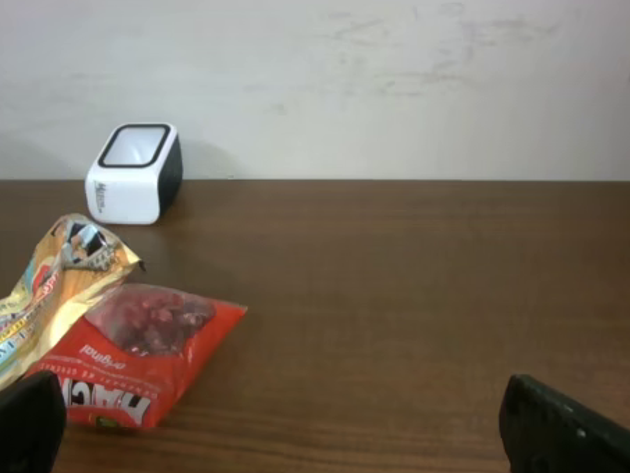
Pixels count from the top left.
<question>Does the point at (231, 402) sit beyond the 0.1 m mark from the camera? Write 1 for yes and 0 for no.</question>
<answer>1</answer>
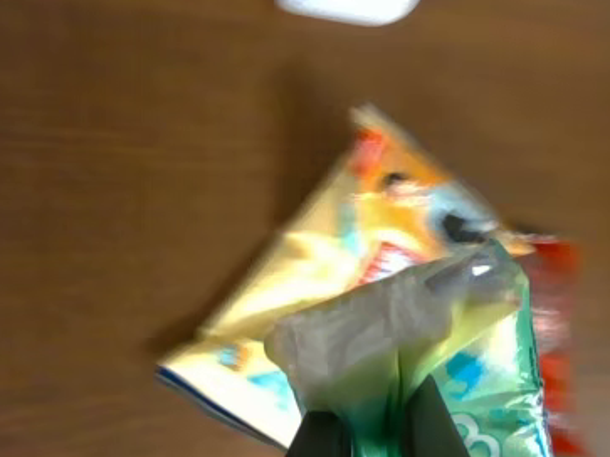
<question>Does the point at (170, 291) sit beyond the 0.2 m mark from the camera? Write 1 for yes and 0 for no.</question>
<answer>1</answer>
